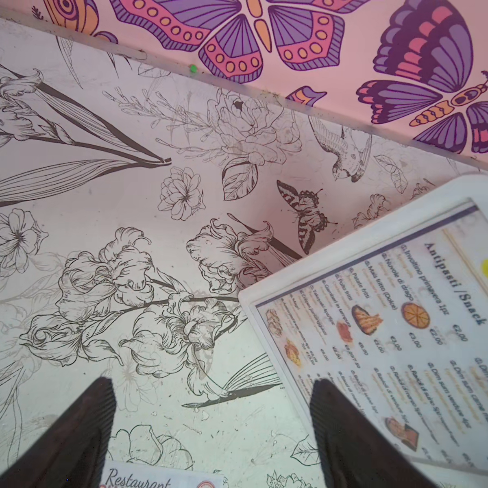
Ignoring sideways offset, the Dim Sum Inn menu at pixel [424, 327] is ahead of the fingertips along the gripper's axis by 6 cm.
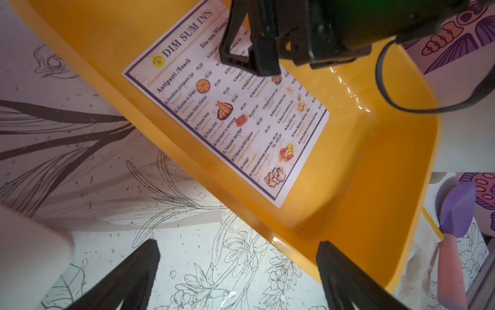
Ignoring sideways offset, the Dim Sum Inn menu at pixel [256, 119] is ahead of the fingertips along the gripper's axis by 14 cm.
